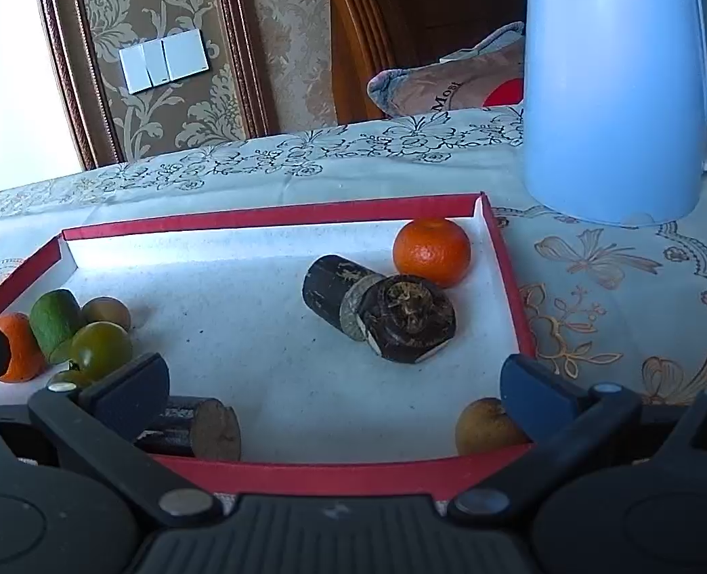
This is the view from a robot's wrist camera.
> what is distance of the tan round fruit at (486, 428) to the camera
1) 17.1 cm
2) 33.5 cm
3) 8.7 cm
1
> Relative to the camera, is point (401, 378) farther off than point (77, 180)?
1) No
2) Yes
1
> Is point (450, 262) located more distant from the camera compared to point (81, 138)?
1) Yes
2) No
2
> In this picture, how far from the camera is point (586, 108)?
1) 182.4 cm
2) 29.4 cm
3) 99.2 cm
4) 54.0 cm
2
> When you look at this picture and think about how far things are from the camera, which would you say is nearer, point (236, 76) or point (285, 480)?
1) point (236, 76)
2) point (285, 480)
2
